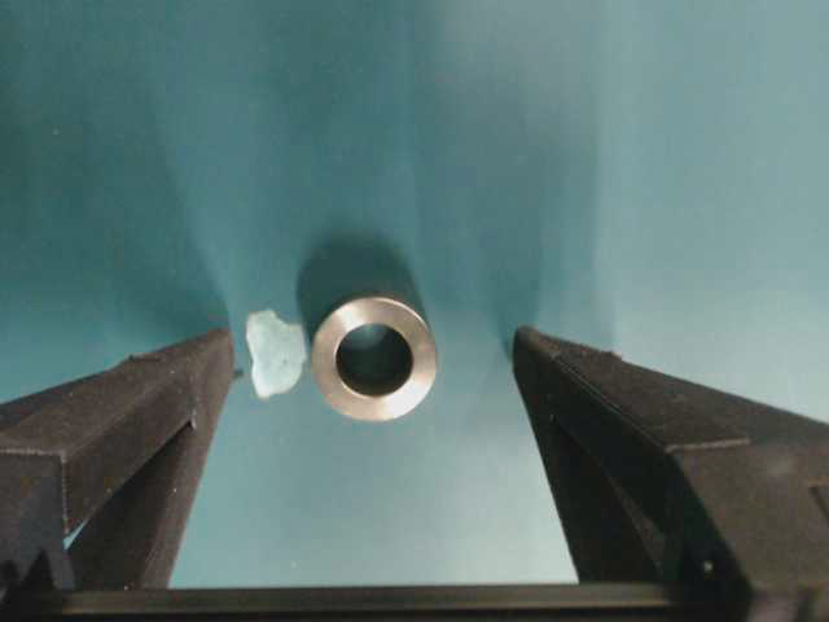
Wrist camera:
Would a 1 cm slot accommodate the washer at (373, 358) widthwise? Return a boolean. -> False
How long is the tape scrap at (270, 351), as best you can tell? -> 1.6 cm.
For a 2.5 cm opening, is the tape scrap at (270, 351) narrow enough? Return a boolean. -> True
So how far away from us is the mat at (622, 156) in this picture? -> 14.1 cm.
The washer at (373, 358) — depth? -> 15.0 cm.
